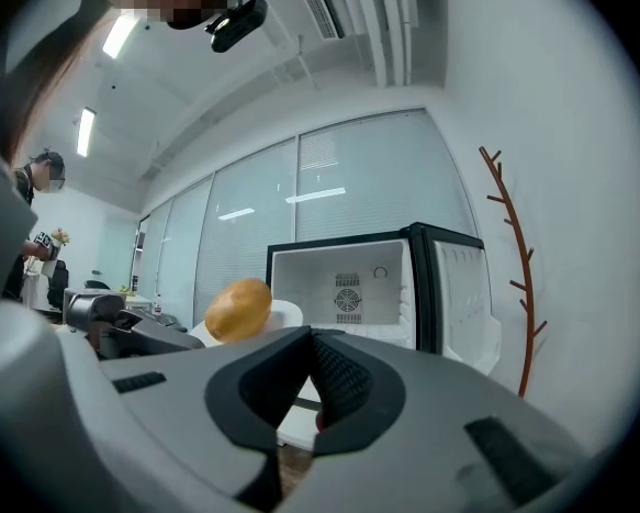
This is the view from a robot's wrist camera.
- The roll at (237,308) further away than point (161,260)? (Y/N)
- N.
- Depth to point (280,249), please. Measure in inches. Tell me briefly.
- Point (280,249) appears at a camera distance of 18.5 in.
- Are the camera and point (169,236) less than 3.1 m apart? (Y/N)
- Y.
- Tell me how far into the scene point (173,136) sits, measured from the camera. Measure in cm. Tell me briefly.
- The distance from the camera to point (173,136) is 176.3 cm.
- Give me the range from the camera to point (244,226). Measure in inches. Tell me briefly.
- The camera sees point (244,226) at a depth of 47.6 in.
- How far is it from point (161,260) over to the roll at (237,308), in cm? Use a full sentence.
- In the real scene, point (161,260) and the roll at (237,308) are separated by 255.7 cm, point to point.
